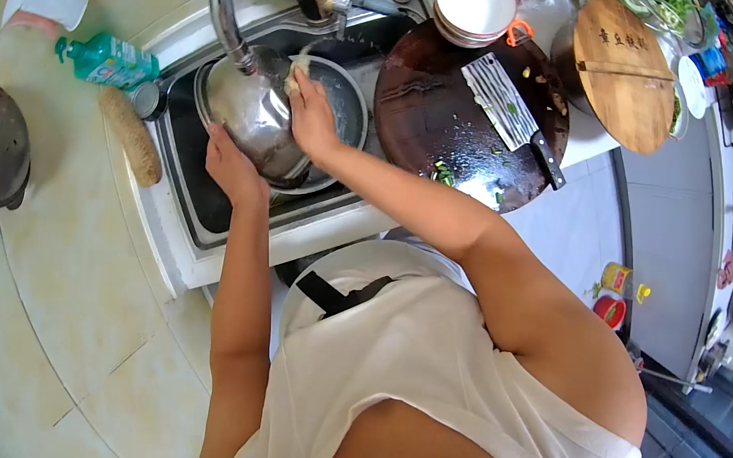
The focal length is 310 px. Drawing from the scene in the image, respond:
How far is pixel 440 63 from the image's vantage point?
48.5 cm

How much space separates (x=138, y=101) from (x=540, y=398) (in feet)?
2.520

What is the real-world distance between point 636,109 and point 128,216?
39.01 inches

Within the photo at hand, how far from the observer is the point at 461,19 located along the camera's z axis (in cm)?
37.4

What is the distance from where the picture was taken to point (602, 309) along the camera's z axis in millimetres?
1387

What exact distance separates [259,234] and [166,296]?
1.126ft

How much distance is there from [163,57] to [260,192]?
1.521 feet

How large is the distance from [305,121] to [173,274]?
1.555 ft

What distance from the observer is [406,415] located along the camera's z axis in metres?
0.230

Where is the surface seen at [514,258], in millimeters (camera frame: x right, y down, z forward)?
(152, 33, 297)

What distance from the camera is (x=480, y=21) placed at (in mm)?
372

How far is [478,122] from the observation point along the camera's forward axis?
50.5 centimetres

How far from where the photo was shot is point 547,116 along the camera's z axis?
1.635 ft

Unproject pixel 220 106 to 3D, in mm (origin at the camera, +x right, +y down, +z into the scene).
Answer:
(-218, -176, 400)

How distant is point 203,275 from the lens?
0.617m

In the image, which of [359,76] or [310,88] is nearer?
[310,88]

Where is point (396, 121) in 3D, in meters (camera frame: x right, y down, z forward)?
(0.052, -0.183, 0.513)

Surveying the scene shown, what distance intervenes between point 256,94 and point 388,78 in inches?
9.33

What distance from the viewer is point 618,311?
133.1 centimetres
